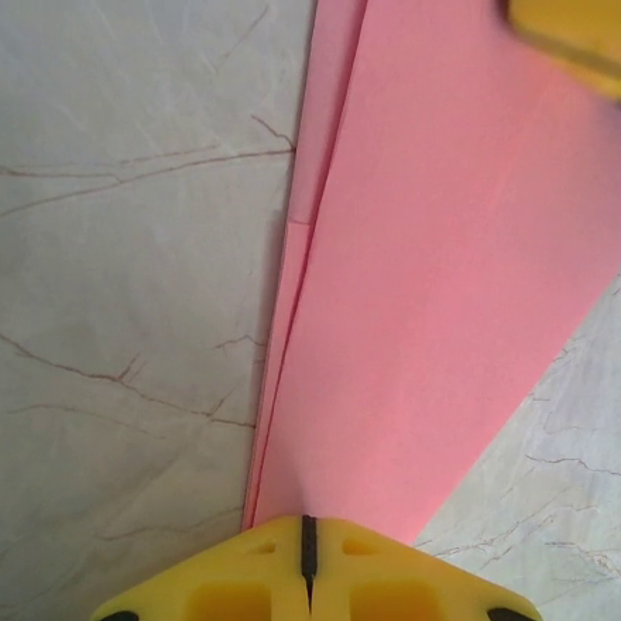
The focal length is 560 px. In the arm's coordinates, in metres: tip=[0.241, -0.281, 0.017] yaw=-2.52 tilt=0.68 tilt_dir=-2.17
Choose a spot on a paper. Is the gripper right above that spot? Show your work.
Paper: pixel (455, 282)
Going straight down, the gripper lands at: (298, 541)
Error right in the picture: about 0.035 m
Error up in the picture: about 0.042 m
Picture right, in the arm's axes = (cos(yaw), sin(yaw)) = (cos(-2.52), sin(-2.52)) = (-0.813, -0.582)
Picture up, in the arm's axes = (-sin(yaw), cos(yaw)) = (0.582, -0.813)
Move = error right * picture right + error up * picture up = 0.035 * (-0.813, -0.582) + 0.042 * (0.582, -0.813) = (-0.004, -0.055) m
Target = tip + move = (0.241, -0.281) + (-0.004, -0.055) = (0.237, -0.336) m
Distance to move = sqrt((-0.004)^2 + (-0.055)^2) = 0.055 m
Lined up (within 0.02 m)? 0.055 >= 0.02, so no
